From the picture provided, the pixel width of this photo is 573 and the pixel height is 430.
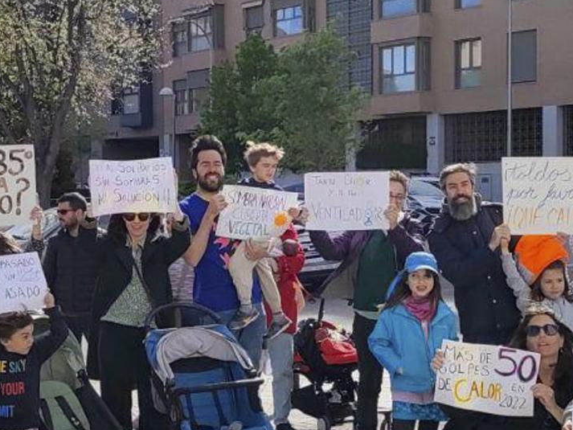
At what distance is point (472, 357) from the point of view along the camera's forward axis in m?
6.18

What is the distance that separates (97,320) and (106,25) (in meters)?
15.2

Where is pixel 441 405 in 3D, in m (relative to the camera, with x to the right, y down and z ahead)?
(0.92, 1.14, 6.74)

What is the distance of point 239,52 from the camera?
4401 cm

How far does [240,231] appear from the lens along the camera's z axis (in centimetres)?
731

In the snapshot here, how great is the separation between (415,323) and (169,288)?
5.21 ft

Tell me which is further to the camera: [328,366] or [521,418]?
[328,366]

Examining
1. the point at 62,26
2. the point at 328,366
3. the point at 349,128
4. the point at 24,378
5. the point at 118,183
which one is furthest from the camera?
the point at 349,128

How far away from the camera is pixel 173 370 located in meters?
6.52

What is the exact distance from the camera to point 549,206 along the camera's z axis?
23.6 ft

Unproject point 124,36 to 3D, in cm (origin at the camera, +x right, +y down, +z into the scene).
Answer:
(-322, -355, 2217)

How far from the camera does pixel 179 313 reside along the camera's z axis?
693 cm

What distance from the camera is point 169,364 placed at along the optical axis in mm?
6464

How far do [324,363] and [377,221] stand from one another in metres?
1.49

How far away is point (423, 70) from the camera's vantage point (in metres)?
45.1

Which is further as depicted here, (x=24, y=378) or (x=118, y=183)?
(x=118, y=183)

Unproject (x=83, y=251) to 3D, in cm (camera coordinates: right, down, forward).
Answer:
(-138, 24, 750)

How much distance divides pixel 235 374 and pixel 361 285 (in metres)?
1.41

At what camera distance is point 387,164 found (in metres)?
48.4

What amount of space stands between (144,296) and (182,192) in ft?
92.6

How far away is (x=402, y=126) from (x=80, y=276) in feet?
136

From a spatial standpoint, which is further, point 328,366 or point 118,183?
point 328,366

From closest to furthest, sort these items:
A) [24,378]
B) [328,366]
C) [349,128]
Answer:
[24,378]
[328,366]
[349,128]
